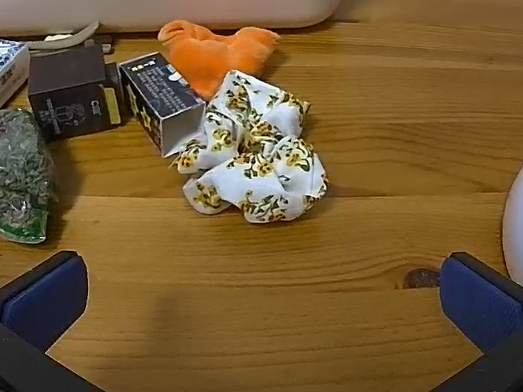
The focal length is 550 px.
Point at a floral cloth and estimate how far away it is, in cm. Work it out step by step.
Location: (247, 158)
Edge pixels: (201, 131), (325, 193)
Size in the image = sqrt((325 - 201)**2 + (193 - 131)**2) = 139 px
Real size ~ 6.0 cm
Distance = focal length * real size / size in the image = 550 * 6.0 / 139 = 23.7 cm
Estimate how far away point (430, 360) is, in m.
0.19
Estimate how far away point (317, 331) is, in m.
0.20
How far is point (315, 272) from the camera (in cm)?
21.7
